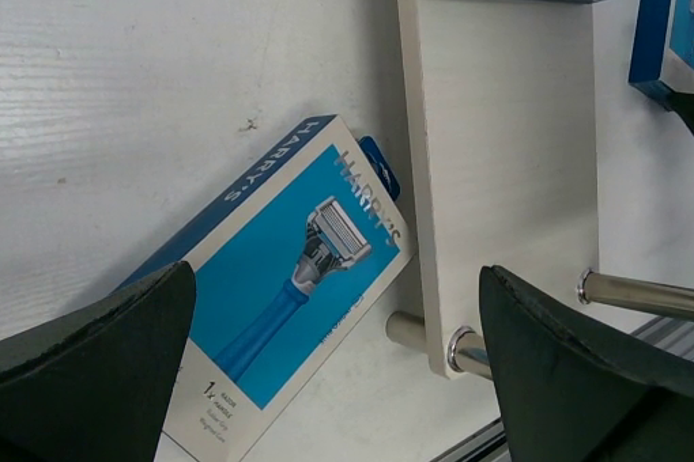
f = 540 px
fingertips—the blue-and-white box seen at [297, 247] distance?
[A] 284 mm [B] 89 mm [C] 159 mm
C
